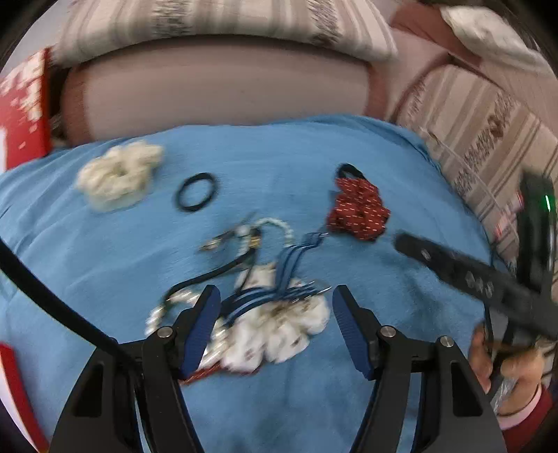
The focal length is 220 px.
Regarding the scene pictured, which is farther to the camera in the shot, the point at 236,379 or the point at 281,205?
the point at 281,205

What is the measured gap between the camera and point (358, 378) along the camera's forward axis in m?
0.152

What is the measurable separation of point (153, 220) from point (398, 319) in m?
0.285

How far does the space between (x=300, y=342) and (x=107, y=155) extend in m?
0.300

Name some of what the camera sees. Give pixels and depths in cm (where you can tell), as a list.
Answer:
- light blue cloth (105,251): 16.8 cm
- black band (179,197)

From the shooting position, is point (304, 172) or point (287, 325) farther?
point (304, 172)

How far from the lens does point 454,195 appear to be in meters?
0.380

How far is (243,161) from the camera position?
0.289 meters

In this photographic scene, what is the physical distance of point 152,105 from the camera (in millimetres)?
292

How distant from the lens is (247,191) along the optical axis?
0.252m

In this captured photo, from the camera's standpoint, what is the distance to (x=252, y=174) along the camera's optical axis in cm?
27.3

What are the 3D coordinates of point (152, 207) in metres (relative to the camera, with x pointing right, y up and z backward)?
(-0.142, 0.029, -0.214)

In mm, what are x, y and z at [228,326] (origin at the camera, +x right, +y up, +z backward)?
(-34, -66, -138)

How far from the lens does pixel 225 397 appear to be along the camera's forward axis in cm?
12.8

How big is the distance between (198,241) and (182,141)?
20.3 cm

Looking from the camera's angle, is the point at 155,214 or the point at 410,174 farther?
the point at 410,174

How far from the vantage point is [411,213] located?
0.286m

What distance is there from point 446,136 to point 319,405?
598mm
